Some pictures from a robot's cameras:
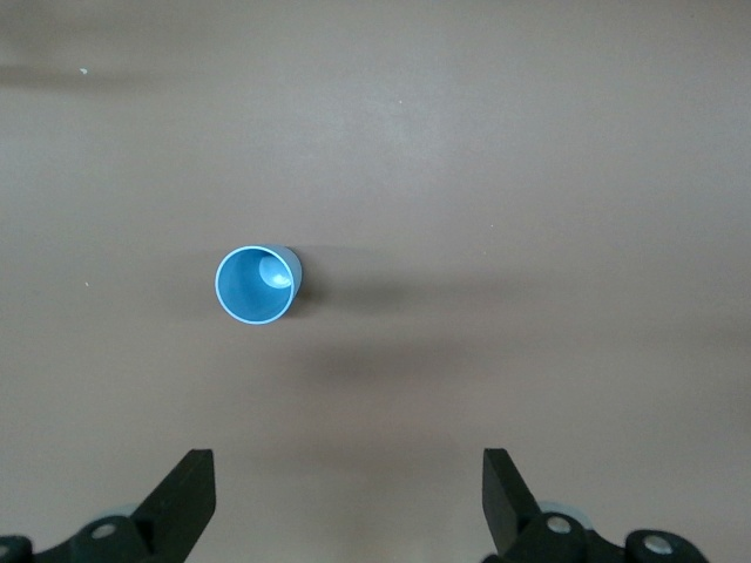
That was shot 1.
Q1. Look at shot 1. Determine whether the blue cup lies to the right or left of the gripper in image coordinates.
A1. left

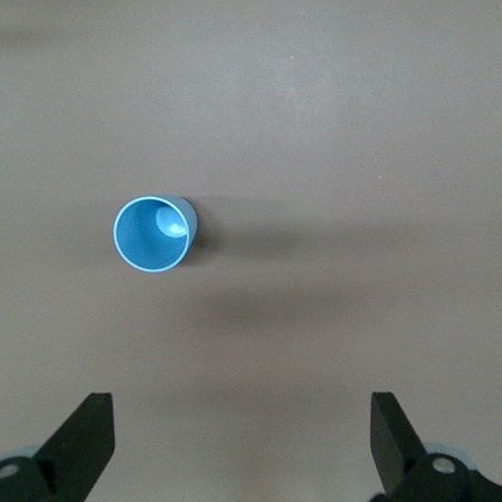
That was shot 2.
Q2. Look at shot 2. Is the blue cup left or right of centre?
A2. left

